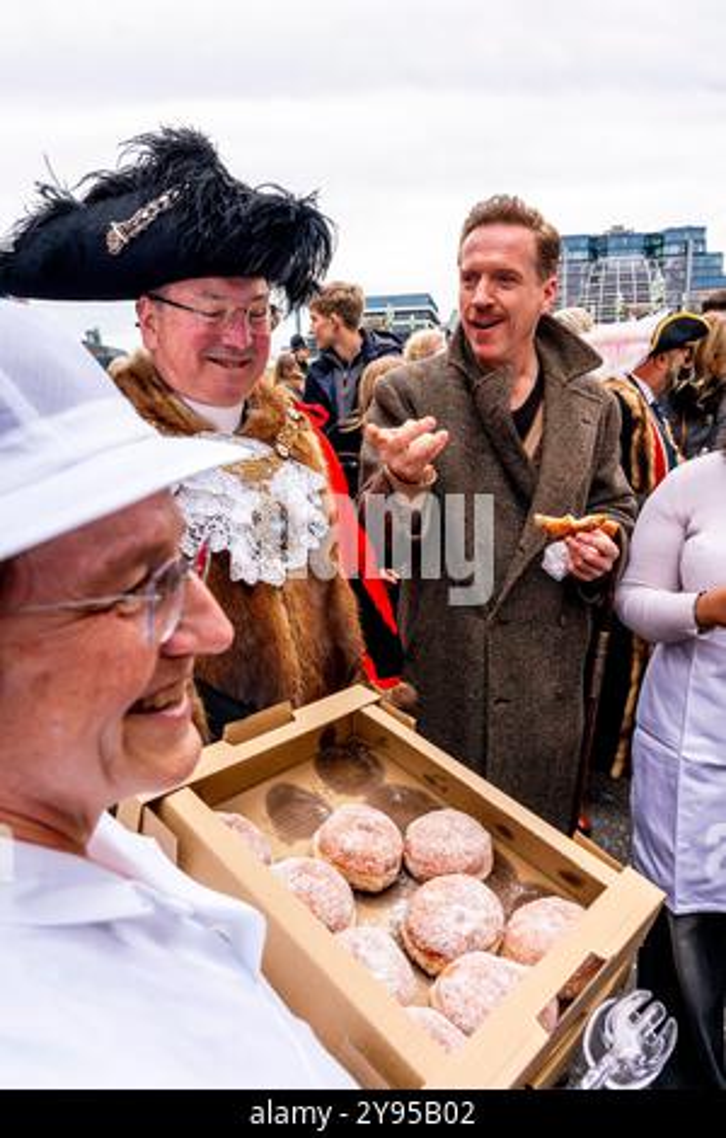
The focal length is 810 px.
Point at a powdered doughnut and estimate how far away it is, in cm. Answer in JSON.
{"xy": [480, 989], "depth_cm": 64.2}
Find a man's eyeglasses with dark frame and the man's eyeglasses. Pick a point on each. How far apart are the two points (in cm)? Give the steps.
Man's eyeglasses with dark frame: pixel (223, 313), depth ≈ 92.4 cm
Man's eyeglasses: pixel (143, 596), depth ≈ 48.9 cm
Gap in the image plane ≈ 30.8 cm
Depth gap = 92.4 - 48.9 = 43.5 cm
Total distance = √(gap in the image plane² + depth gap²) = √(30.8² + 43.5²) = 53.3 cm
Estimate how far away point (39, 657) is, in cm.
45.3
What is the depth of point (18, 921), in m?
0.44
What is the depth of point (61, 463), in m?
0.43
